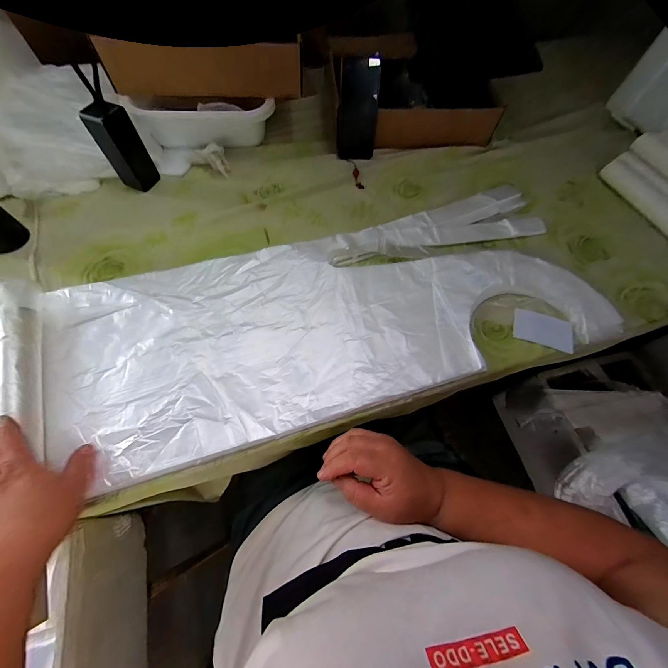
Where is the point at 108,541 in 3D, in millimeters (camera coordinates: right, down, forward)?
(-321, 296, 402)

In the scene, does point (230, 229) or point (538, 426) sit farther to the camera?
point (538, 426)

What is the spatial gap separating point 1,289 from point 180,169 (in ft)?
1.238

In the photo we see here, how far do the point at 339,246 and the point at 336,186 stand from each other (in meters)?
0.184

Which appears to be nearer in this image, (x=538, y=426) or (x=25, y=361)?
(x=25, y=361)

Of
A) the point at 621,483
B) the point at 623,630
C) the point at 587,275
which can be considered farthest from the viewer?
the point at 621,483

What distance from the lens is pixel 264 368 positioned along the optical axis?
400mm

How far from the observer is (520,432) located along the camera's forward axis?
0.931 metres

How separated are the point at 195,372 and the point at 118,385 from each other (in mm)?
102

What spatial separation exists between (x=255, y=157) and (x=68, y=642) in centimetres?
79.9

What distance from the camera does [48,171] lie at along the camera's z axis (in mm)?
516

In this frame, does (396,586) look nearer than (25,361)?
Yes

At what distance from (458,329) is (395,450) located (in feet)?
0.699

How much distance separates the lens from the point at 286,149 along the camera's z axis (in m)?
0.627

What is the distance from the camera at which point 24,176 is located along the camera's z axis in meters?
0.472

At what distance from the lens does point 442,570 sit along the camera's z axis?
21.3 cm

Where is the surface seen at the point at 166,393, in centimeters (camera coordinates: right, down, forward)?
(-22.4, 7.9, 37.8)

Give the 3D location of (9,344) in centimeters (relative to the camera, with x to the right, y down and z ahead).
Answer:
(-41.3, 1.3, 35.8)

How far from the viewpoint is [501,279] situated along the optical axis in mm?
465

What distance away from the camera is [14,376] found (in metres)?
0.348

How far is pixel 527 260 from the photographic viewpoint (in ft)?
1.591

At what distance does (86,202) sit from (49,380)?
361 millimetres

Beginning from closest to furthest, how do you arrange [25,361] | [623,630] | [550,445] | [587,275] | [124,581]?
1. [623,630]
2. [25,361]
3. [124,581]
4. [587,275]
5. [550,445]
